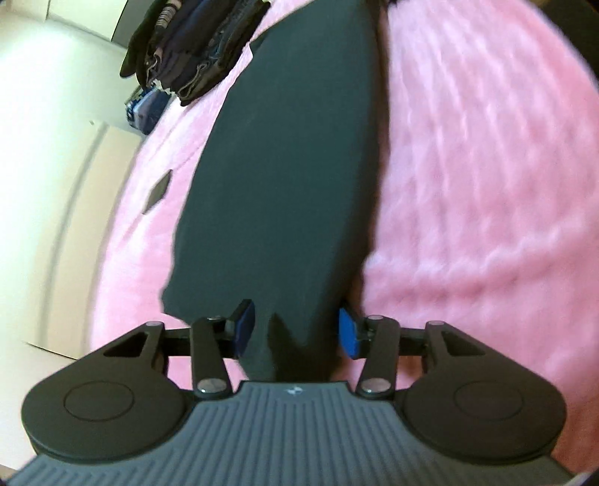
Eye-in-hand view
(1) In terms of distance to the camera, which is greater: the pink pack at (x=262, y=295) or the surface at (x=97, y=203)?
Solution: This photo doesn't show any pink pack.
(2) Could you estimate how far the surface at (x=118, y=176) is from the camera, in metres?
Solution: Around 1.562 m.
